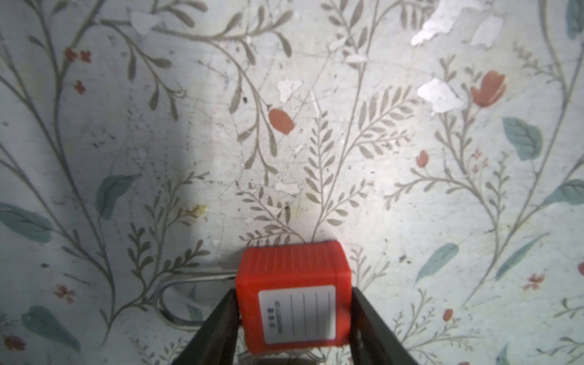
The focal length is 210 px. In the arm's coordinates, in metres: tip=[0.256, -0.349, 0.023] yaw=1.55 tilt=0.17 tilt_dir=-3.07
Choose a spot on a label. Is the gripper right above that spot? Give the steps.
Label: pixel (299, 311)
Spot straight below the gripper: (290, 301)
Gap right in the picture ~ 0.004 m
Gap up in the picture ~ 0.006 m (as if seen from straight overhead; perspective puts the point's pixel below the landing spot)
Picture right, in the arm's axes = (cos(yaw), sin(yaw)) = (cos(1.55), sin(1.55)) = (0.021, 1.000)
Picture up, in the arm's axes = (-sin(yaw), cos(yaw)) = (-1.000, 0.021)
Move = gap right * picture right + gap up * picture up = 0.004 * (0.021, 1.000) + 0.006 * (-1.000, 0.021) = (-0.006, 0.004) m
Goal = tip + move = (0.256, -0.349) + (-0.006, 0.004) = (0.250, -0.345) m
Distance to move = sqrt((-0.006)**2 + 0.004**2) = 0.007 m
Lined up (within 0.02 m)? 0.007 < 0.02, so yes
